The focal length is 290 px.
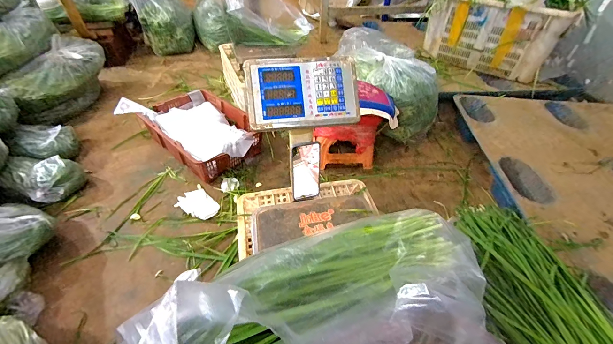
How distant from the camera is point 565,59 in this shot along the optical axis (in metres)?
1.45

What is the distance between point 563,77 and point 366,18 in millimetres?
1272

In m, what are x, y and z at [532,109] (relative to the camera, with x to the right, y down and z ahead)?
(0.969, -0.267, 1.228)

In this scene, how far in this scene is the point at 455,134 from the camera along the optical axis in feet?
4.29

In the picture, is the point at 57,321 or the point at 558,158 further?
the point at 558,158

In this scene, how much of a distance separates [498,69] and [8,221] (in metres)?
1.99

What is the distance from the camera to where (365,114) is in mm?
990

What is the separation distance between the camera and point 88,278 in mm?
815

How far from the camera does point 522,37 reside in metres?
1.27

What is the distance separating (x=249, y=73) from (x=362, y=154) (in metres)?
0.63

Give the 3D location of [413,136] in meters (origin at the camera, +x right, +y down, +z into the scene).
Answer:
(0.462, -0.155, 1.231)

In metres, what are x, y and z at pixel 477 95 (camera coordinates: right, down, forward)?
(0.757, -0.339, 1.265)

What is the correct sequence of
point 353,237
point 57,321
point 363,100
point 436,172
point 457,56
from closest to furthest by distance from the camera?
1. point 353,237
2. point 57,321
3. point 363,100
4. point 436,172
5. point 457,56

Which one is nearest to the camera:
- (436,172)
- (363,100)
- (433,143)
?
(363,100)

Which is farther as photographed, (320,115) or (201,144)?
(201,144)

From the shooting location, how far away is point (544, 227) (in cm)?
78.8

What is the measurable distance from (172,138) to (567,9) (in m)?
1.72

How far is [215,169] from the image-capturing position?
106.0cm

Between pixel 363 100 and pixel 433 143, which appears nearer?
pixel 363 100

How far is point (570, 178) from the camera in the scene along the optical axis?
95.5 centimetres

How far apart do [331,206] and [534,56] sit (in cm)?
127.0

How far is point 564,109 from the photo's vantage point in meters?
1.27

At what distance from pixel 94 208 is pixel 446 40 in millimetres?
1712
